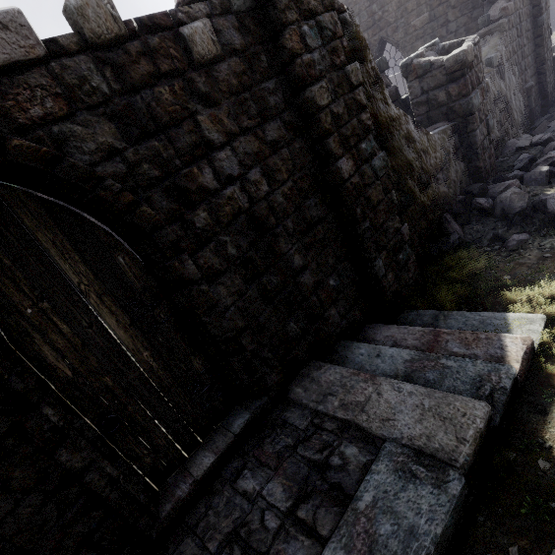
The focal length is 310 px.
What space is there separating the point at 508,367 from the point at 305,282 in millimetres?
2658

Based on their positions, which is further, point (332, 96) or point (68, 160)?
point (332, 96)

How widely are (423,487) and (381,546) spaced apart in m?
0.62

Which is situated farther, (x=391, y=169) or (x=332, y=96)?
(x=391, y=169)

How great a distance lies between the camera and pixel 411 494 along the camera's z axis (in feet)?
9.38

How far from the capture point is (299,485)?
134 inches

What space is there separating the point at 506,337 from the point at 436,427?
1.90m

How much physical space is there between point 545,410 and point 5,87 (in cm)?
619

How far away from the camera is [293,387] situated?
4.60m

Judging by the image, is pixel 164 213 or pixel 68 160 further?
pixel 164 213

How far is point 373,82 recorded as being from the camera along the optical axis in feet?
19.6

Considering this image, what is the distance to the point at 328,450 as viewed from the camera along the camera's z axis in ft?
11.8

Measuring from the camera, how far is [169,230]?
337 cm

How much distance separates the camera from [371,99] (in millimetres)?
5852

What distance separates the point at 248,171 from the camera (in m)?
4.12

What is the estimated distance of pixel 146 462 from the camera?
3665 mm

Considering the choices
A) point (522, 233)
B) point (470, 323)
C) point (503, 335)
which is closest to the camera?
point (503, 335)

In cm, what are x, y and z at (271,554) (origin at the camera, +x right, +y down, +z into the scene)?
(-7, 265, 296)

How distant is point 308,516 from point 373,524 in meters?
0.66

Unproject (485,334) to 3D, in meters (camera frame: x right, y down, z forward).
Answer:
(2.87, 0.79, 4.49)

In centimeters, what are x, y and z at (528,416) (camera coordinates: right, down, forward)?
(289, 161, 374)

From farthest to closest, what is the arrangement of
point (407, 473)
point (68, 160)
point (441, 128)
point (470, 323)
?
point (441, 128), point (470, 323), point (407, 473), point (68, 160)

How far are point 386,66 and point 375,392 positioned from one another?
950 cm
